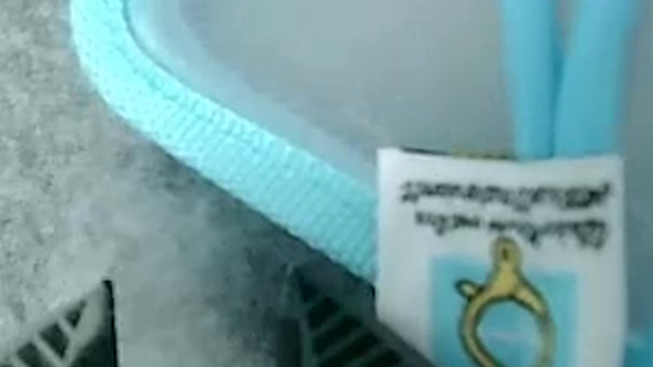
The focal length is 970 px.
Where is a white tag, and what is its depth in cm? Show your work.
Pixel: (498, 251)
Edge pixels: (378, 299), (626, 305)
Apparent size = √((626 - 378)² + (305 - 299)²) = 248 px
Real size ≈ 2.5 cm
Depth = focal length · real size / apparent size = 970 · 2.5 / 248 = 9.8 cm
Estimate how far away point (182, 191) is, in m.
0.155
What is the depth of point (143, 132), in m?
0.149
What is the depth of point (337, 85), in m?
0.147
